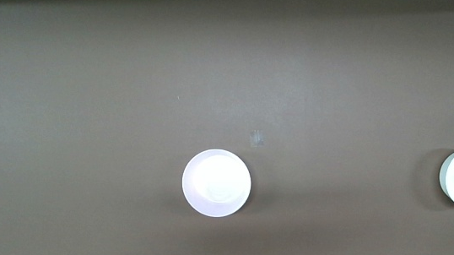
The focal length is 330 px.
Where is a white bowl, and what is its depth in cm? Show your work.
Position in the image: (217, 181)
Edges: (182, 183), (250, 183)
Span in the image = 250 - 182 = 68 px
Actual span ≈ 12.1 cm
Depth = focal length * actual span / span in the image = 330 * 12.1 / 68 = 58.7 cm
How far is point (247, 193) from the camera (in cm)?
59.2
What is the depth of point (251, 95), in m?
0.59
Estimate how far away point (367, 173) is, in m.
0.61
